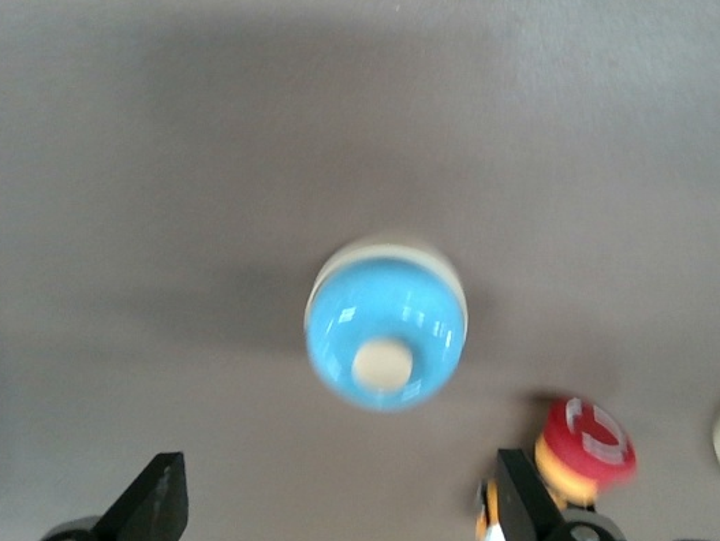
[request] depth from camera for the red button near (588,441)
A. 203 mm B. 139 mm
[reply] A
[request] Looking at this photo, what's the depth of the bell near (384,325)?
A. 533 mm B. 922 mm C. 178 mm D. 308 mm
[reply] C
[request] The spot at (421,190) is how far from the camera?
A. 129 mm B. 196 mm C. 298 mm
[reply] B
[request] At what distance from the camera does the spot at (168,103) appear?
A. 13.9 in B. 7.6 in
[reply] B
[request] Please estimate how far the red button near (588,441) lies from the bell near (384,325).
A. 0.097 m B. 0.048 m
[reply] A
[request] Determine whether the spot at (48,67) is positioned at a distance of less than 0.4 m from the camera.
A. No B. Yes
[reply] B
